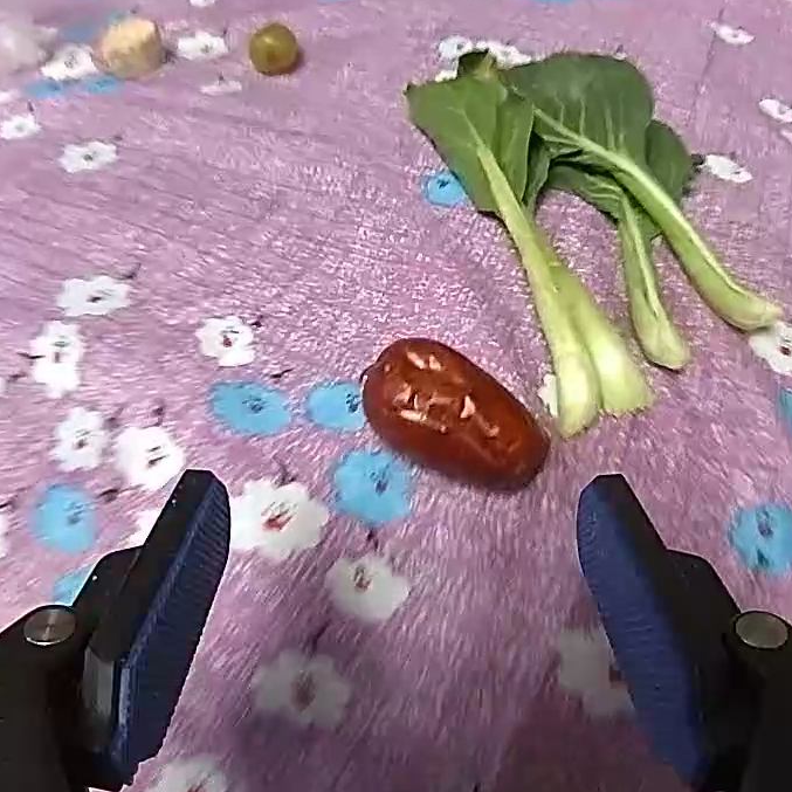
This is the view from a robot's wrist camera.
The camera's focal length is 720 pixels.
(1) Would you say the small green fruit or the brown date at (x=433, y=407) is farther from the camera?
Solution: small green fruit
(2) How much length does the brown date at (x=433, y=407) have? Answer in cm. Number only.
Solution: 4.8
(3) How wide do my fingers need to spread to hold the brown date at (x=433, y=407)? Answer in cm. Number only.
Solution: 2.7
